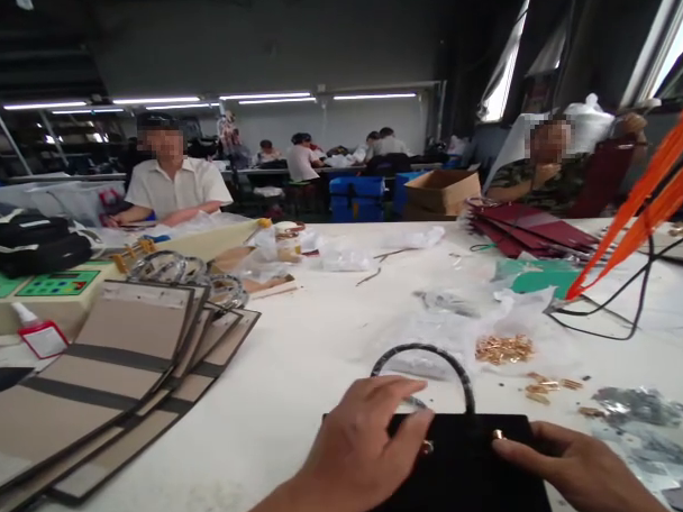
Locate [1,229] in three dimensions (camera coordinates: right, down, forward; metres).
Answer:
(-0.680, -0.067, 0.713)

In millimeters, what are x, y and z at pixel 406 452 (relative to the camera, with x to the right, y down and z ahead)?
(52, 208, 257)

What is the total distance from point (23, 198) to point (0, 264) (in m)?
5.126

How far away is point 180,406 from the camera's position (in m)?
0.528

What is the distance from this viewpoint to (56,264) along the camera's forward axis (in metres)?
0.783

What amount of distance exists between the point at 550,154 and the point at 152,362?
212.8 centimetres

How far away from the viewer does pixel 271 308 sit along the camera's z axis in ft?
2.781

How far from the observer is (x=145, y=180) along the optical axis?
205.1cm

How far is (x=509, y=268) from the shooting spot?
885 mm

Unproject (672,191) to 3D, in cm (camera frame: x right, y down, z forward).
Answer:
(44.4, -11.2, 50.4)

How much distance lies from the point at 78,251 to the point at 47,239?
0.065m

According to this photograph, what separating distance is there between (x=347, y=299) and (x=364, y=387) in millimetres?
591

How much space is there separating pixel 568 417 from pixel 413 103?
22.378 ft

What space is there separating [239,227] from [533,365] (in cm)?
75.0

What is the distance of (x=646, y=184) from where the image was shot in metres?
0.533

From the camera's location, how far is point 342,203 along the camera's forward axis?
12.577 ft

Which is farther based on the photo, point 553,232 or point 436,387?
point 553,232

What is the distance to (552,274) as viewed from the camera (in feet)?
2.738

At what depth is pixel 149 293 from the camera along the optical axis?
2.119 ft
